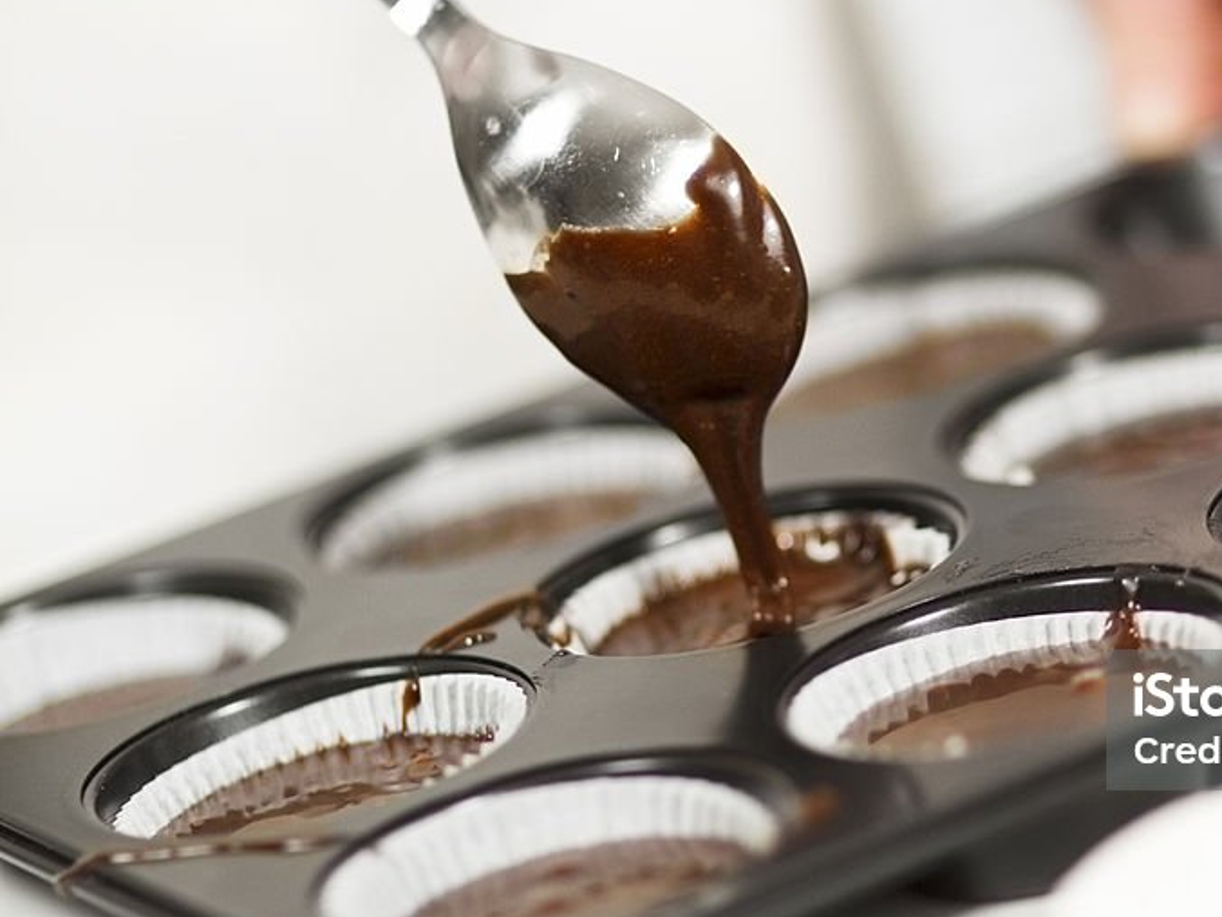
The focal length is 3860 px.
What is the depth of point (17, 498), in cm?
77.3
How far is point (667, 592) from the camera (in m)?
0.675
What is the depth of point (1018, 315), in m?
0.789
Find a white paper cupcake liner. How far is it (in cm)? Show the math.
Position in the image: (528, 838)
Edges: (324, 890), (754, 798)
Size in pixels = sqrt((754 - 324)^2 + (890 - 798)^2) = 440 px
Physical size: about 6.6 cm
Distance = focal length * physical size / size in pixels = 3860 * 6.6 / 440 = 57.9 cm
